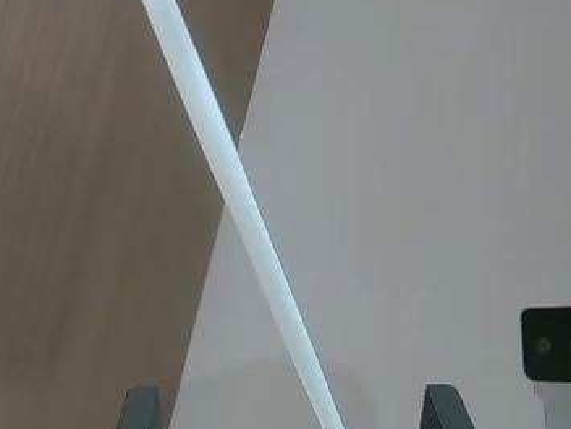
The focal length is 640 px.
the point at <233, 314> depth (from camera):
769 mm
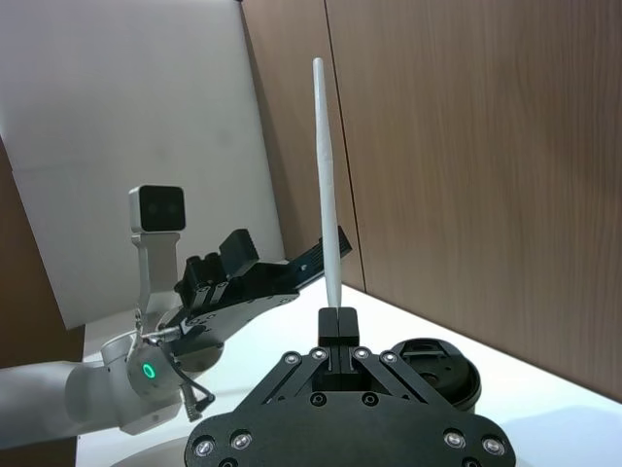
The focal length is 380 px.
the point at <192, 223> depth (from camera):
923 mm
